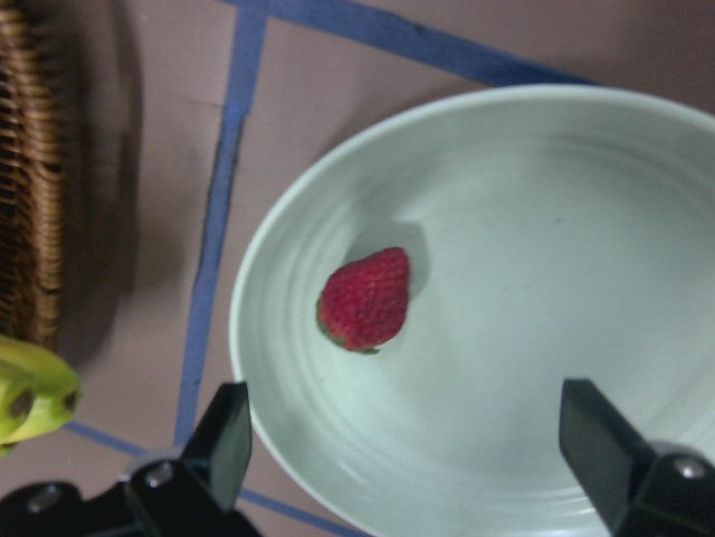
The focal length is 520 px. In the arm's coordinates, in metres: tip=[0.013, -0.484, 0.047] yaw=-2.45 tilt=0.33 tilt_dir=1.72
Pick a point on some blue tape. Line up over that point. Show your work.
Blue tape: pixel (251, 19)
Spot straight below the gripper: (416, 326)
Offset right in the image ≈ -0.052 m
Offset up in the image ≈ 0.102 m
Image right, in the arm's axes = (cos(yaw), sin(yaw)) = (cos(-2.45), sin(-2.45)) = (-0.770, -0.638)
Image up, in the arm's axes = (-sin(yaw), cos(yaw)) = (0.638, -0.770)
Move = offset right × image right + offset up × image up = -0.052 × (-0.770, -0.638) + 0.102 × (0.638, -0.770) = (0.105, -0.045) m
Goal = tip + move = (0.013, -0.484) + (0.105, -0.045) = (0.118, -0.529) m
Length of the move = √(0.105² + (-0.045)²) = 0.114 m
Lined up before moving (within 0.02 m)? 0.114 ≥ 0.02, so no
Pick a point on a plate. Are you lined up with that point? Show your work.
Plate: pixel (550, 209)
Spot straight below the gripper: (416, 326)
Offset right in the image ≈ 0.040 m
Offset up in the image ≈ 0.049 m
Image right, in the arm's axes = (cos(yaw), sin(yaw)) = (cos(-2.45), sin(-2.45)) = (-0.770, -0.638)
Image up, in the arm's axes = (-sin(yaw), cos(yaw)) = (0.638, -0.770)
Move = offset right × image right + offset up × image up = 0.040 × (-0.770, -0.638) + 0.049 × (0.638, -0.770) = (0.000, -0.063) m
Goal = tip + move = (0.013, -0.484) + (0.000, -0.063) = (0.013, -0.547) m
Length of the move = √(0.000² + (-0.063)²) = 0.063 m
Lined up (within 0.02 m)? 0.063 ≥ 0.02, so no
